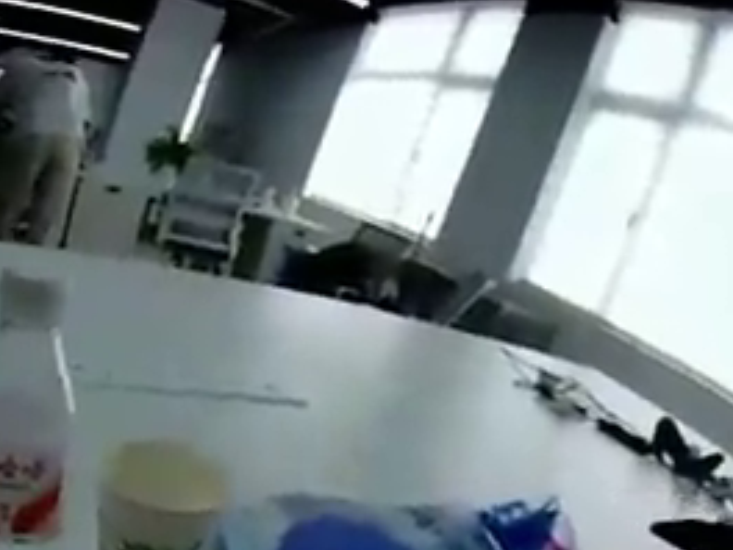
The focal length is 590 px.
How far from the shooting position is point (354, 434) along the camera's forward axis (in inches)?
24.53

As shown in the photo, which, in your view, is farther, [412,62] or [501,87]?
[412,62]

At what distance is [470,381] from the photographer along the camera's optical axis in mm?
1066

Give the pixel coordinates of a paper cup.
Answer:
(159, 523)

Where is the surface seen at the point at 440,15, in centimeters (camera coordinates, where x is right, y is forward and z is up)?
(53.8, 399.7, 193.2)

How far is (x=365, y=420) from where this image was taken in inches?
26.46

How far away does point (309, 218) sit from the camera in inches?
172.52

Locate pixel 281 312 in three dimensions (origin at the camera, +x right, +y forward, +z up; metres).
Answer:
(-0.153, 1.068, -0.067)

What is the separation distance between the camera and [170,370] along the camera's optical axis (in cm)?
61.8

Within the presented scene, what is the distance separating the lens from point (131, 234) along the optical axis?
10.117ft

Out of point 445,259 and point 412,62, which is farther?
point 412,62

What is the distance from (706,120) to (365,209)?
2346mm

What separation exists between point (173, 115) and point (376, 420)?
17.375 ft

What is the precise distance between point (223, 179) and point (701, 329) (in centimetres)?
257.8

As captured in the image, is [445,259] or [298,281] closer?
[298,281]

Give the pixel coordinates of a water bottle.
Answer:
(18,448)

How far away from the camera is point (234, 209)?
3.376 meters

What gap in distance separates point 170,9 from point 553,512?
5657 millimetres

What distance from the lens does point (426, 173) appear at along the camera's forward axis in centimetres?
373.2
